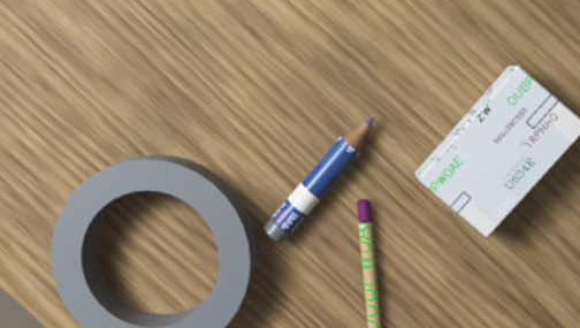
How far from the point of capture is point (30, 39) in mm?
434

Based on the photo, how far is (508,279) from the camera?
1.399 feet

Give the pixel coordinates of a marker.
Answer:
(317, 183)

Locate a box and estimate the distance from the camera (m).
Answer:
(501,150), 0.392 m

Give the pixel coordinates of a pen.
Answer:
[372,300]

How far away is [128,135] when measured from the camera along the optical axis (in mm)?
436

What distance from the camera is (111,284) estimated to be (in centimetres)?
44.8

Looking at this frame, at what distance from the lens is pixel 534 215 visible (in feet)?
1.381

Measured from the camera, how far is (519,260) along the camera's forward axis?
0.425 m

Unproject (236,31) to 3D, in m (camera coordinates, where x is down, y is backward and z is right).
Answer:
(-0.072, -0.423, -0.029)

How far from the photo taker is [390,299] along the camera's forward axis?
434 mm

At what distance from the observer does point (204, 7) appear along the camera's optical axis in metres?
0.423

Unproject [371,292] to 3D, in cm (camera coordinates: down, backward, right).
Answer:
(7.1, -42.7, 4.5)
